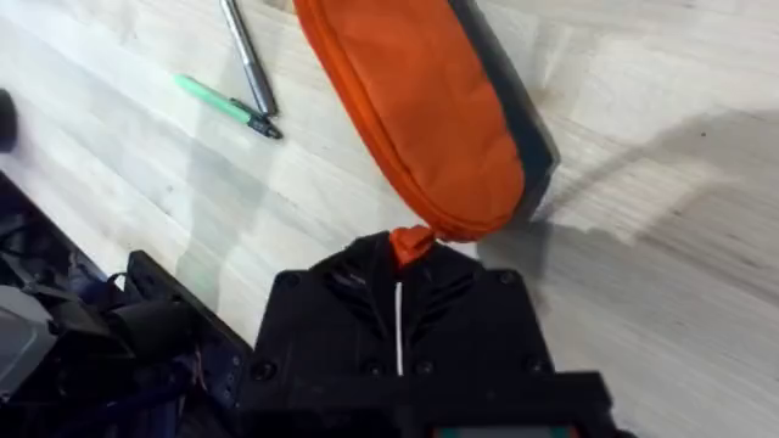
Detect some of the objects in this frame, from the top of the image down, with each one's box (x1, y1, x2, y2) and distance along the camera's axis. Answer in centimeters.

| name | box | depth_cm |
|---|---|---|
| silver pen | [220, 0, 278, 117] | 36.0 |
| green pen | [174, 74, 282, 140] | 37.9 |

